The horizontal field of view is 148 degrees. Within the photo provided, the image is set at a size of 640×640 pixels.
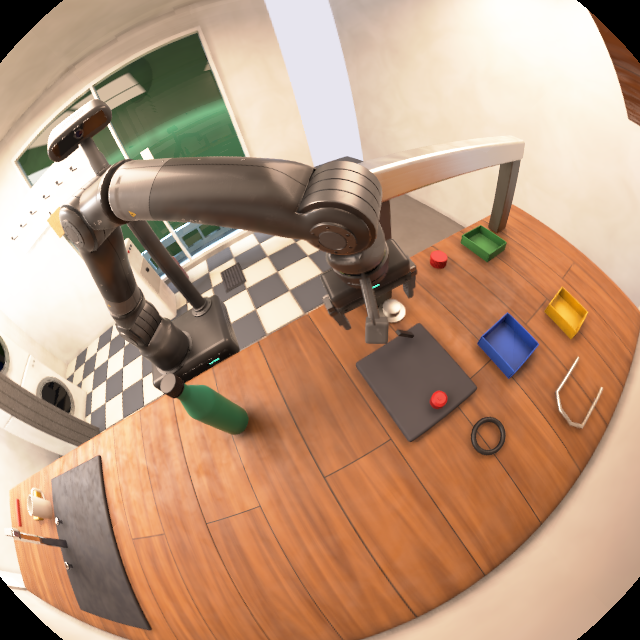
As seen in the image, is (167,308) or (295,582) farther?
(167,308)

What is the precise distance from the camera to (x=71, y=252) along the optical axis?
62.28 inches

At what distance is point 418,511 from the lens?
28.7 cm

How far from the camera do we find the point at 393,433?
0.38 meters

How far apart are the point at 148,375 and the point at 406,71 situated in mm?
3562

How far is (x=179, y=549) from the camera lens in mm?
286

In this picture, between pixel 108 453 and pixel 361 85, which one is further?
pixel 361 85

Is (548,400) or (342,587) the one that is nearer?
(342,587)

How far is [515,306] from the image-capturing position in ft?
1.47

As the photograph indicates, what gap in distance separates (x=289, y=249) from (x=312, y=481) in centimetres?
217.4

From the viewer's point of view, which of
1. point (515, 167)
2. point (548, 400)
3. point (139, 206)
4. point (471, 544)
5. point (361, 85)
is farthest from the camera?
point (361, 85)

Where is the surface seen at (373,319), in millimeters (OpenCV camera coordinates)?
(52, 0, 236)

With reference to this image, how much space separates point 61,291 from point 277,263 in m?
2.64

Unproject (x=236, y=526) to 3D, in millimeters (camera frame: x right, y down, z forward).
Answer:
(-151, 372, 318)

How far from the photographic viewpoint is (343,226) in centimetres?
18.3

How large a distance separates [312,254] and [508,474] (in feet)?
6.93

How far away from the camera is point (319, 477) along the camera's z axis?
357 mm

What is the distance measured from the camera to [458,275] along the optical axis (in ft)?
1.76

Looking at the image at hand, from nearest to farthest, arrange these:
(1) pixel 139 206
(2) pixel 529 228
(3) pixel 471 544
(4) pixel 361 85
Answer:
(1) pixel 139 206 → (3) pixel 471 544 → (2) pixel 529 228 → (4) pixel 361 85

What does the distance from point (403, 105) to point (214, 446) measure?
2.81 metres

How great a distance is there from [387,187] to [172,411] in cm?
63.1

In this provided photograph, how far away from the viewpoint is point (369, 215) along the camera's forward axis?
0.18 metres

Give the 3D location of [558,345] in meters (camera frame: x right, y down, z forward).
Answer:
(0.529, 0.057, 0.365)
